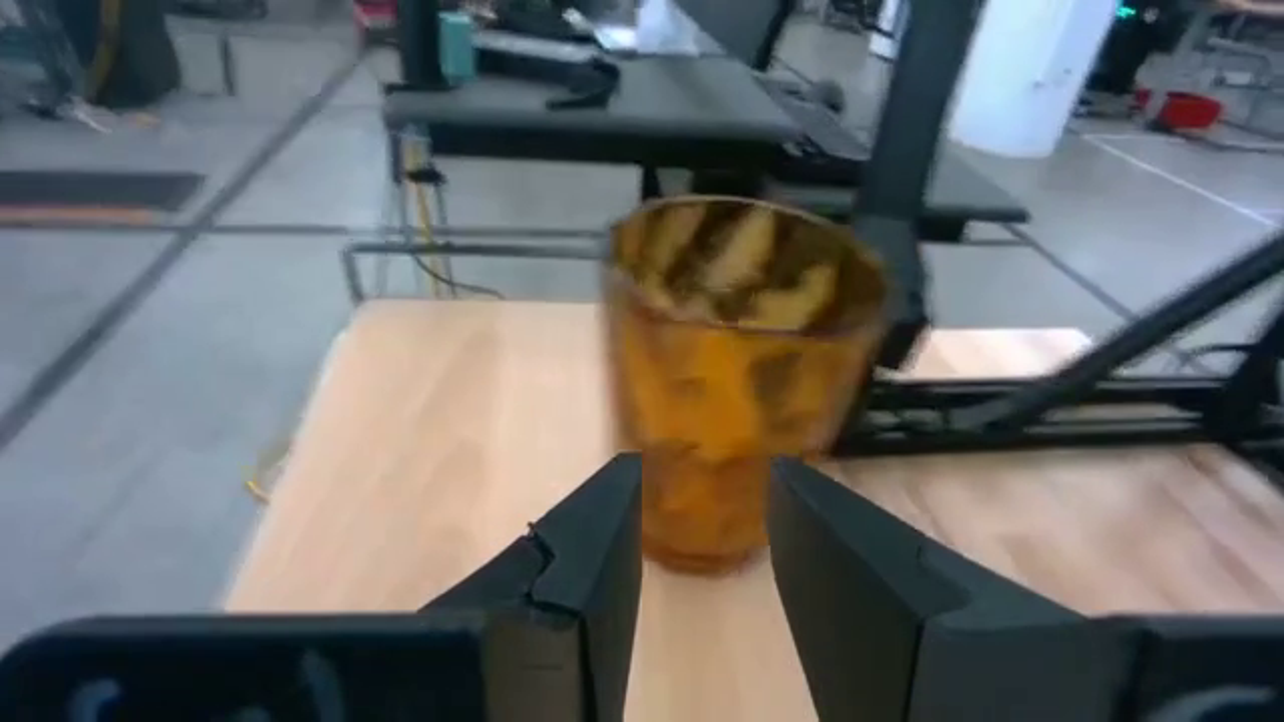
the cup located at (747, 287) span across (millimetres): 70
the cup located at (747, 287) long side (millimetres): 128
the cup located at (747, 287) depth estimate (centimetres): 22.9
